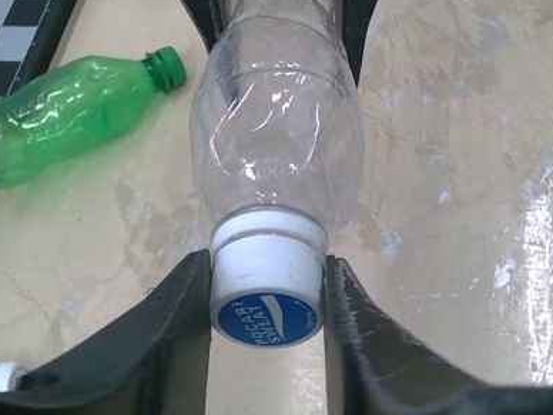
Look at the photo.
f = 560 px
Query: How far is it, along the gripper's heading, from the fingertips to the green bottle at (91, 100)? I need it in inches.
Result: 8.6in
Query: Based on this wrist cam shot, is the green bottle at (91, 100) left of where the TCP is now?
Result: yes
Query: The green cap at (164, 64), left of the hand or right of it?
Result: left
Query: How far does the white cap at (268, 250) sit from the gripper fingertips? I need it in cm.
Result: 1.5cm
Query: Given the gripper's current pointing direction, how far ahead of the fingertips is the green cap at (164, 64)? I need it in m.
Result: 0.255m
